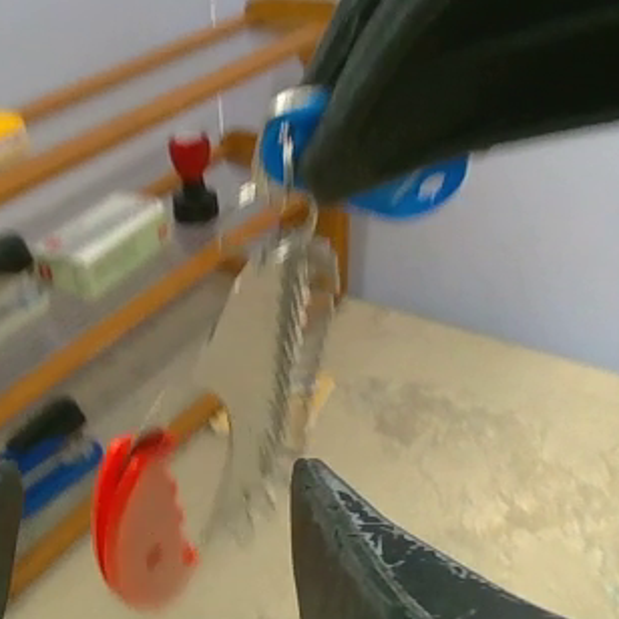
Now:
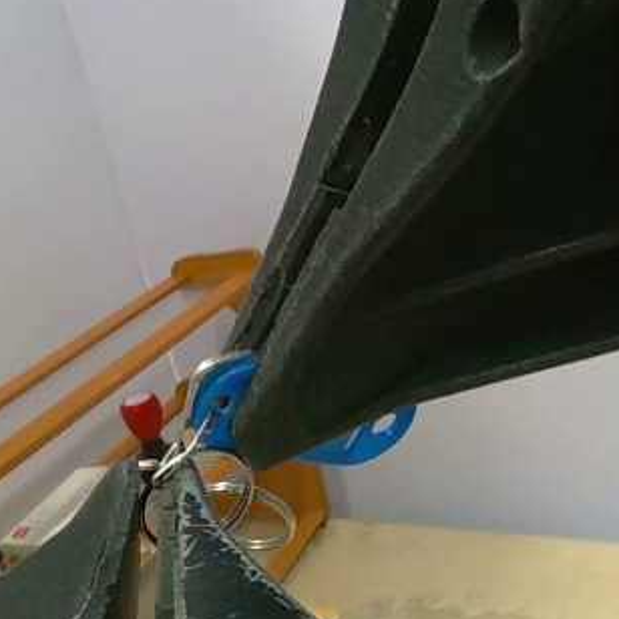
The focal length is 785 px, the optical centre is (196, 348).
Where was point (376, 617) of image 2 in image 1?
[371, 393]
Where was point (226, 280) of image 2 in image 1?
[297, 29]
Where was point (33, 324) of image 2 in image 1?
[89, 34]
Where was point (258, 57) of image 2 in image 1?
out of view
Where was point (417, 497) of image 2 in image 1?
[433, 293]
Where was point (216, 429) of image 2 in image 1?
moved
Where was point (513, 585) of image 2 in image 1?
[507, 390]
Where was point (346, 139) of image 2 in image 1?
moved
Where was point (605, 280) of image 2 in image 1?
moved
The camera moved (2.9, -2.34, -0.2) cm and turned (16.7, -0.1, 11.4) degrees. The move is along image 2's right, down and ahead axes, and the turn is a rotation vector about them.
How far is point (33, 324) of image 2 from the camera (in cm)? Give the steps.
Match in image 1: (89, 34)
Lens distortion: small
With the camera's turn undone = (89, 34) rotated by (-16.7, 0.1, -11.4) degrees = (63, 301)
Shift in x = 63 - 33 = 30 px
Pixels from centre = 63 - 196 = -133 px
Depth = (focal length · move right - pixels from centre · move ahead) / shift = (785 · 2.9 - (-133) · (-0.2)) / 30 = (2276.5 - 26.6) / 30 = 2249.9 / 30 = 75.0 cm
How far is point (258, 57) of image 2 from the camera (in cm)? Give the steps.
Match in image 1: out of view, so can't triangulate
Depth by eye ≈ 72.2 cm
